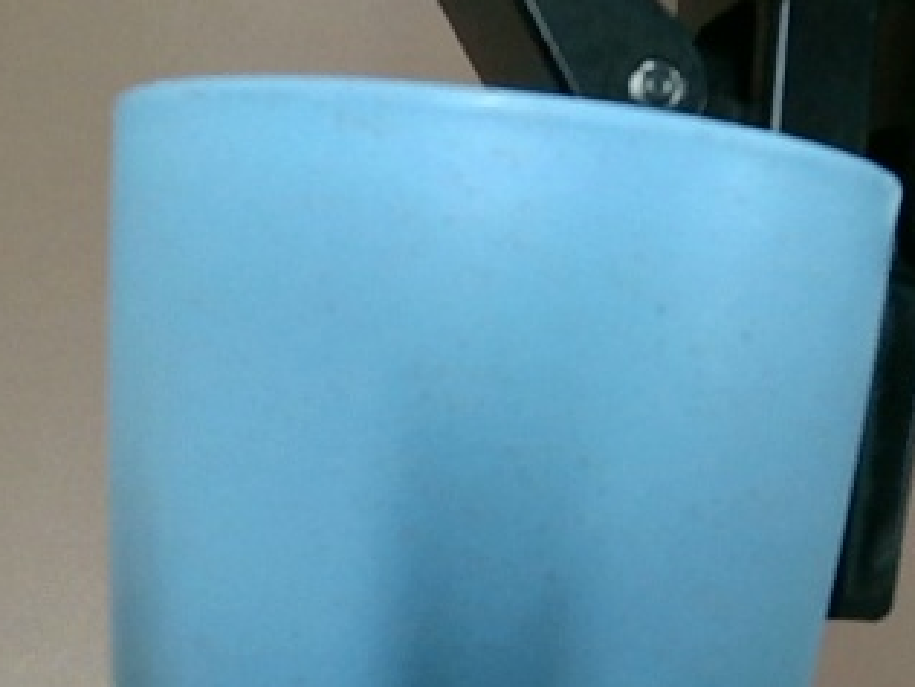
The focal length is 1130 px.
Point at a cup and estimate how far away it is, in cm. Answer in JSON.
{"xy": [493, 372], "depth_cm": 8.6}
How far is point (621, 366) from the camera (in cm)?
8.8
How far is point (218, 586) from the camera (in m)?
0.092
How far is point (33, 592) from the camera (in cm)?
45.4
